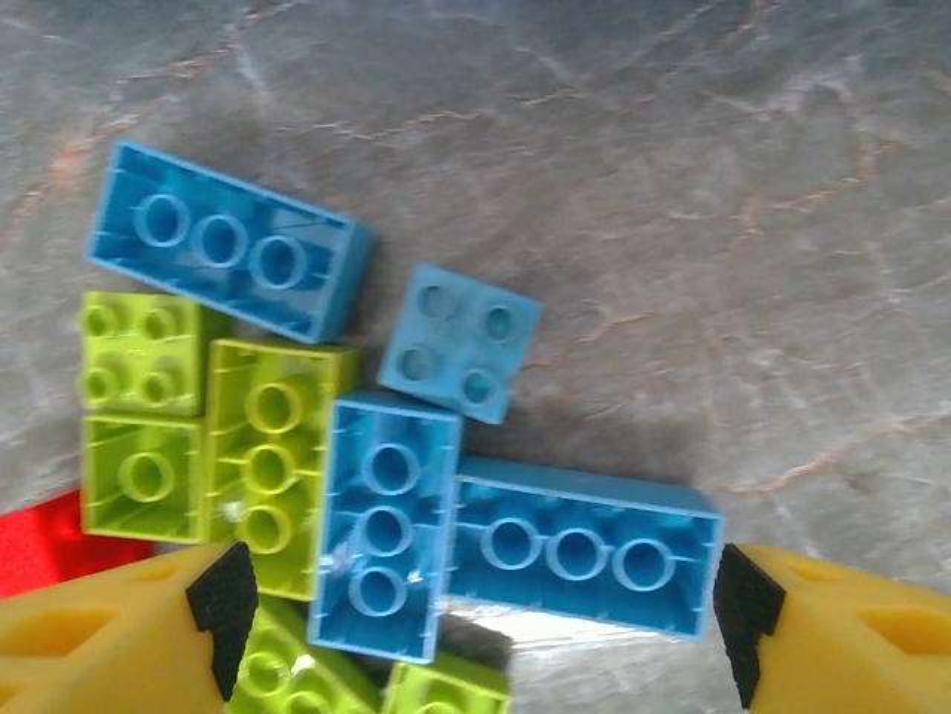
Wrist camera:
Rotate the picture 270 degrees clockwise. Does the lime green brick at (143, 341) end up below or above the light blue lego at (621, 551)? Return JSON.
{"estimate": "below"}
If the arm slides the lime green brick at (143, 341) to the right in the image, does that move it toward or away from the light blue lego at (621, 551)? Return JSON.
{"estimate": "toward"}
Viewed upside down, would the light blue lego at (621, 551) look lower in the photo than the lime green brick at (143, 341)? Return JSON.
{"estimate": "no"}
If you convert top-origin pixel y to y-up coordinates using y' = height - y, which has the larger y', the lime green brick at (143, 341) or the light blue lego at (621, 551)? Return JSON.
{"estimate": "the lime green brick"}
